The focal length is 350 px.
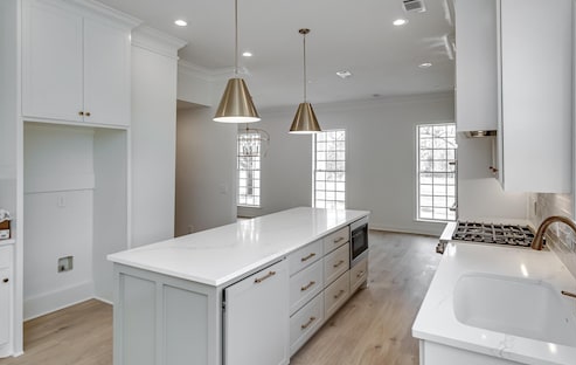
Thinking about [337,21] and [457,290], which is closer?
[457,290]

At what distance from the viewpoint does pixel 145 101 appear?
11.6 feet

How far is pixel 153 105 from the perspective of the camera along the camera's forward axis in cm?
361

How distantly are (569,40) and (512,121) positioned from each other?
0.43 meters

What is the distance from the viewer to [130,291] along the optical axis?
2036 millimetres

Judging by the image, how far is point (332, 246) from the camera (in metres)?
3.12

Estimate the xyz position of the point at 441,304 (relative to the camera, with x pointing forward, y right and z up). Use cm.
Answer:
(145, 62, -50)

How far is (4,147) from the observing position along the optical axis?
2.58 metres

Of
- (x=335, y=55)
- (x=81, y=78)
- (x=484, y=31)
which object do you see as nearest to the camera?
(x=484, y=31)

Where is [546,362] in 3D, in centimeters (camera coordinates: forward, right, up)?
(107, 76, -53)

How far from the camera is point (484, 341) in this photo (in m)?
1.17

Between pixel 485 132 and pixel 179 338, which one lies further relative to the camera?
pixel 485 132

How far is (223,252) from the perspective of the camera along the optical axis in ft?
7.19

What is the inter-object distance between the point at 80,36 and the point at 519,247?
367cm

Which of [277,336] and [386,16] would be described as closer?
[277,336]

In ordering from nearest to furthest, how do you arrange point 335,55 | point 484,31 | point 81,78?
point 484,31 < point 81,78 < point 335,55

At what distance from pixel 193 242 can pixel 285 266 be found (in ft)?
2.19

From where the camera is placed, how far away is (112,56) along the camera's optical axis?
3066mm

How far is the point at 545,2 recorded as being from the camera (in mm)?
1714

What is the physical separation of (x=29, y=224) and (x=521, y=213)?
187 inches

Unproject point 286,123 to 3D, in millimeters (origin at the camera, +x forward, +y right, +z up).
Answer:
(8552, -39, 1457)

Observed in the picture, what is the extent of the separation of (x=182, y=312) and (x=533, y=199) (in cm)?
324

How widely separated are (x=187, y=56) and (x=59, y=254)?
2.63 m
